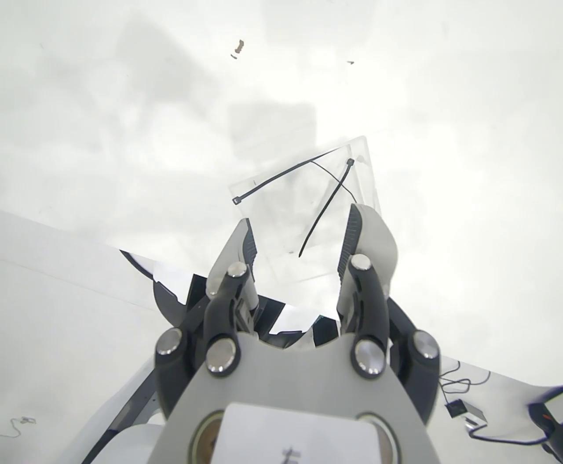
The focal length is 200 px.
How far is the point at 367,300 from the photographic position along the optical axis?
6.9 centimetres

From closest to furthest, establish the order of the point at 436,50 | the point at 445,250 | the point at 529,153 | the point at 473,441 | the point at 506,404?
the point at 436,50 < the point at 529,153 < the point at 445,250 < the point at 506,404 < the point at 473,441

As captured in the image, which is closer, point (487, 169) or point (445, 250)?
point (487, 169)

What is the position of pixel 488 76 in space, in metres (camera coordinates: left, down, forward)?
(-0.128, -0.095, 0.133)

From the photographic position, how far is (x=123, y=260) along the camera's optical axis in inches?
42.36

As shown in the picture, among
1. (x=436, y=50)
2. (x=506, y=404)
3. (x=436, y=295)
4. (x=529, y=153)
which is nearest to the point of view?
(x=436, y=50)

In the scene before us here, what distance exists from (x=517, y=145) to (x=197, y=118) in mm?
247

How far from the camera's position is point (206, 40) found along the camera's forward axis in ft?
0.439

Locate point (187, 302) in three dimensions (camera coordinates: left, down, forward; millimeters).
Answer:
(381, 296, 672)

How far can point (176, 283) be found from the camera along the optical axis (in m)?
0.651

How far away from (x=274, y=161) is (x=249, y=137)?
0.027 metres

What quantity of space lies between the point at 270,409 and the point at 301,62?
178 mm

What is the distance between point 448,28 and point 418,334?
17.8 cm

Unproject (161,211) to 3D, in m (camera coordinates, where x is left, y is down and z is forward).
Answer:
(0.133, -0.006, 0.190)

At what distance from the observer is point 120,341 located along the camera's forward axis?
4.436 feet

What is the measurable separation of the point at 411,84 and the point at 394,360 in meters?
0.165

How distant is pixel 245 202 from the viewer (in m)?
0.181

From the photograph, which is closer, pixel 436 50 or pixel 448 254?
pixel 436 50

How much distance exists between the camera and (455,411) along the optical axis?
1.385 m

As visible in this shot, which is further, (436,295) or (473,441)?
(473,441)

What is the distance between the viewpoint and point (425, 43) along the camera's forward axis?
0.419 ft

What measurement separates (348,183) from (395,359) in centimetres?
12.9

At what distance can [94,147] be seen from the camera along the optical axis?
16.8 cm
